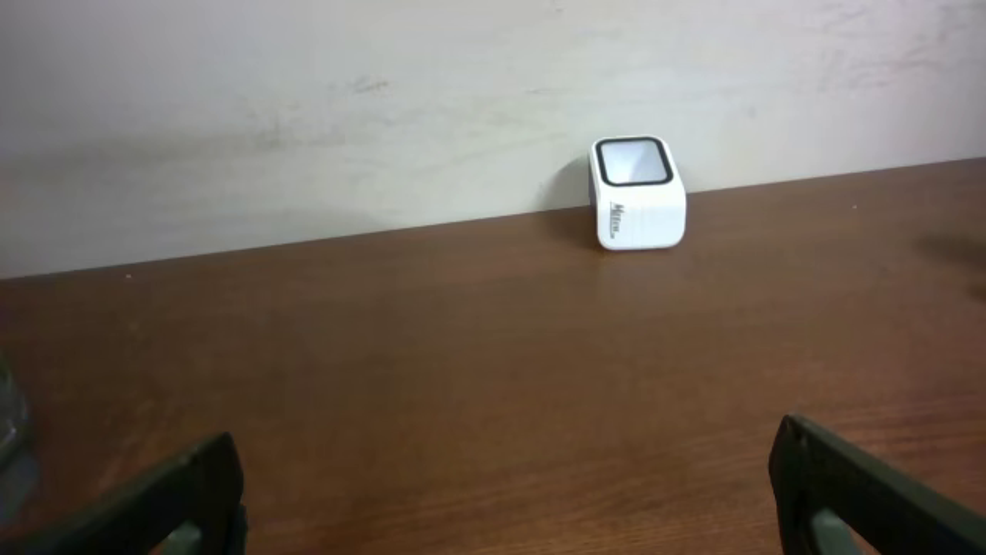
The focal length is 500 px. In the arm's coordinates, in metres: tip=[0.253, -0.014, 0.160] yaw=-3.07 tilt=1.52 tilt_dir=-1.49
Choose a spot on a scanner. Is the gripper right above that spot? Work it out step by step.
Scanner: pixel (640, 191)
Going straight down, the gripper lands: below the image
Error right in the image ~ 0.136 m
Error up in the image ~ 0.416 m
Image right, in the arm's axes = (cos(yaw), sin(yaw)) = (cos(-3.07), sin(-3.07)) = (-0.997, -0.072)
Image up, in the arm's axes = (-sin(yaw), cos(yaw)) = (0.072, -0.997)
Move = error right * image right + error up * image up = 0.136 * (-0.997, -0.072) + 0.416 * (0.072, -0.997) = (-0.106, -0.425) m
Goal = tip + move = (0.253, -0.014) + (-0.106, -0.425) = (0.147, -0.439) m
Length of the move = sqrt((-0.106)**2 + (-0.425)**2) = 0.438 m
Lined up (within 0.02 m)? 0.438 >= 0.02, so no
